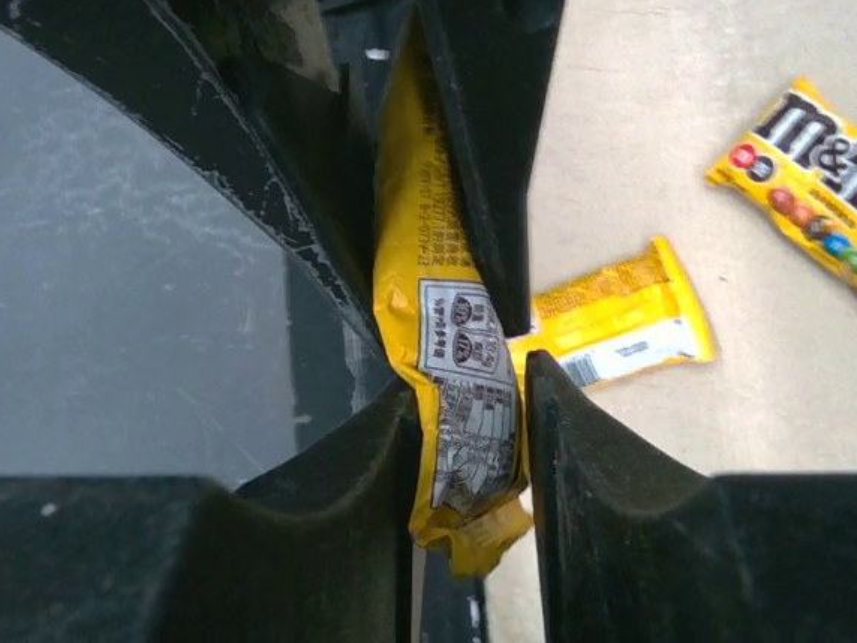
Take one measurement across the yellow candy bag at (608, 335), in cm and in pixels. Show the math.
Actual span ≈ 5.5 cm
Edge pixels: (594, 271), (618, 378)
Span in the image = √((618 - 594)² + (378 - 271)²) = 110 px
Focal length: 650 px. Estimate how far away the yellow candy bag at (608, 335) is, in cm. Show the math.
Distance = focal length · actual span / span in the image = 650 · 5.5 / 110 = 32.5 cm
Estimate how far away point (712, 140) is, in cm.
32.8
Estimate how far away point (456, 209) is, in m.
0.119
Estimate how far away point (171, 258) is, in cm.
45.1
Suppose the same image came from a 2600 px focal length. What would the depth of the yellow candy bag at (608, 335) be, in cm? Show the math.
Distance = focal length · actual span / span in the image = 2600 · 5.5 / 110 = 130.0 cm
